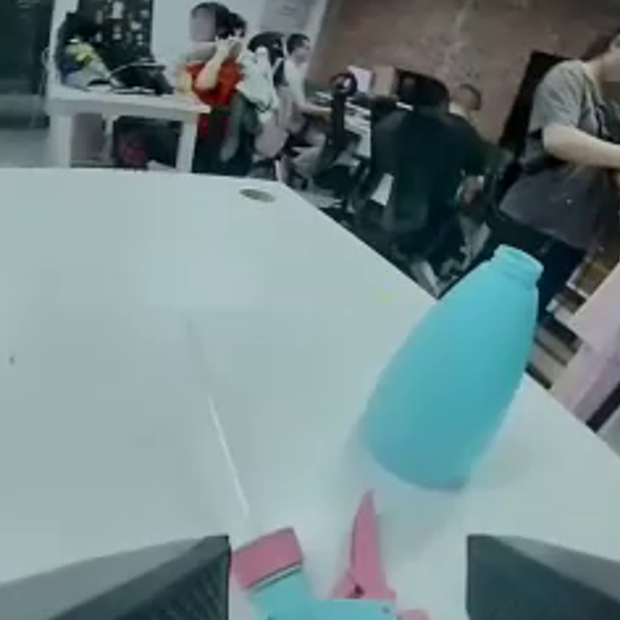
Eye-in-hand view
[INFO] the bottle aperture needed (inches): 2.5
